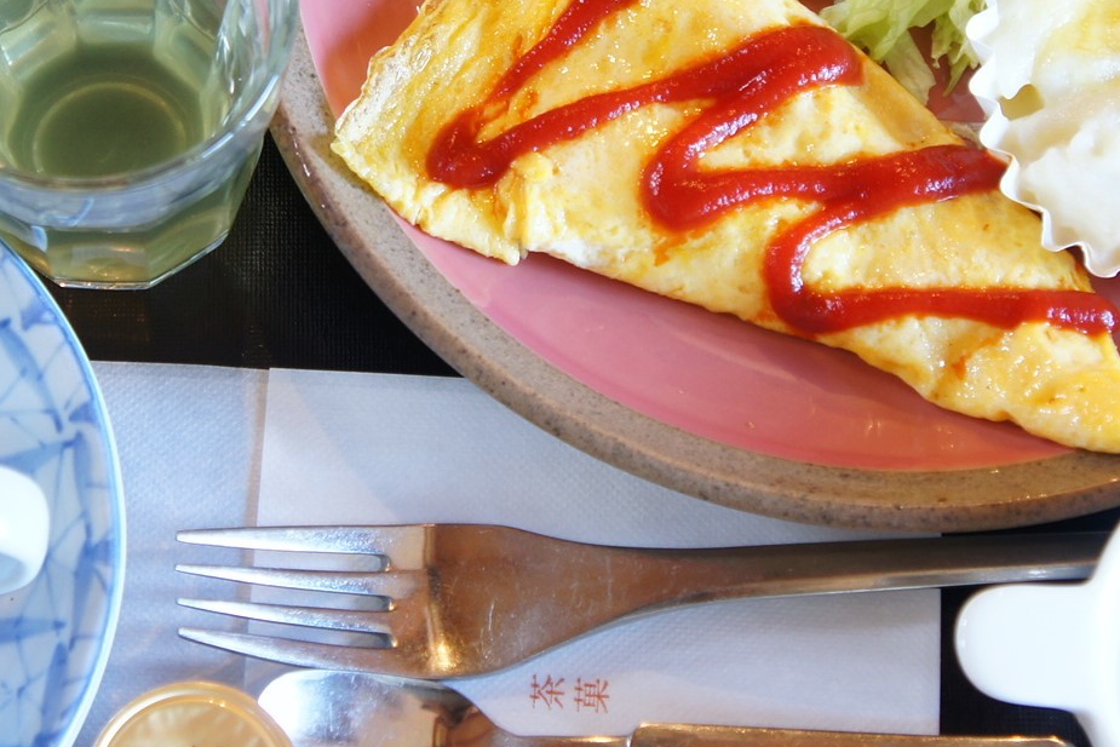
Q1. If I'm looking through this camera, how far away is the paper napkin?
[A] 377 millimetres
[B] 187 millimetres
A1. [A] 377 millimetres

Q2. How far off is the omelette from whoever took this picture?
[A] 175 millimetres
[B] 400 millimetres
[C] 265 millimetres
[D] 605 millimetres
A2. [B] 400 millimetres

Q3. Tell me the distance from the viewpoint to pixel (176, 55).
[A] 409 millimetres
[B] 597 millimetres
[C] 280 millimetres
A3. [A] 409 millimetres

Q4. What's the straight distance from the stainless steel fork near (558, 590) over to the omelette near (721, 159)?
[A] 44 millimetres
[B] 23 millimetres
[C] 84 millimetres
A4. [C] 84 millimetres

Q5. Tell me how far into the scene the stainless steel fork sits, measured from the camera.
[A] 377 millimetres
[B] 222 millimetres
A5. [A] 377 millimetres

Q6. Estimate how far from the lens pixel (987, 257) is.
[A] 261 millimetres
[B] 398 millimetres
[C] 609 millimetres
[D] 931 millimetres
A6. [B] 398 millimetres

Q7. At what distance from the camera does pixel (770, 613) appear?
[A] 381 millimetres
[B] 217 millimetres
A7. [A] 381 millimetres

